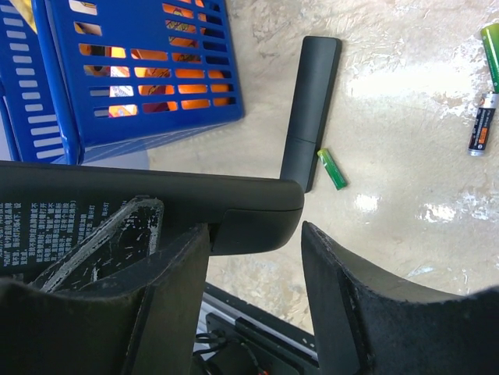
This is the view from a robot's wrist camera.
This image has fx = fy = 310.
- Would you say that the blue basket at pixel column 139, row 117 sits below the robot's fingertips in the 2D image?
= no
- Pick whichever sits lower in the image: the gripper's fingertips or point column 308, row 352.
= point column 308, row 352
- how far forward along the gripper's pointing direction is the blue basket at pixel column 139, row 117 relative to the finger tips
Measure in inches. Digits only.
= 5.4
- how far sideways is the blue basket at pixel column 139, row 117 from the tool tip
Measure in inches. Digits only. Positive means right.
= -3.9
